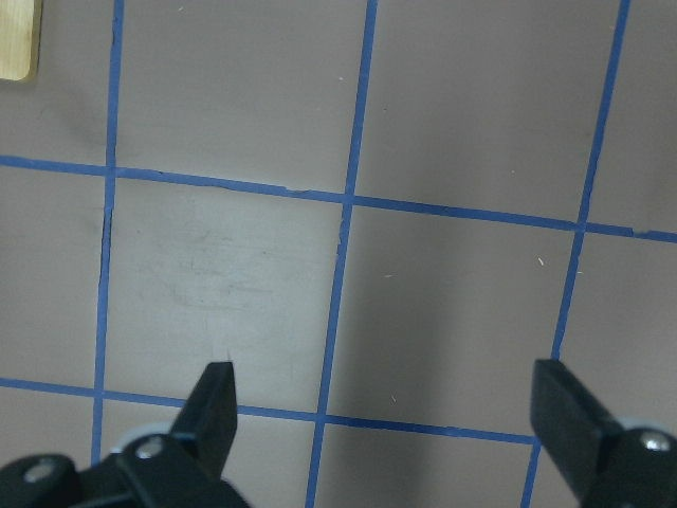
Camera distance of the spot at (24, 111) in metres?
Roughly 0.474 m
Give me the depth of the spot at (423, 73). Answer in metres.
Roughly 0.478 m
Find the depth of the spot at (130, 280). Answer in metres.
Roughly 0.497 m
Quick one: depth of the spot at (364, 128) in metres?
Roughly 0.483 m
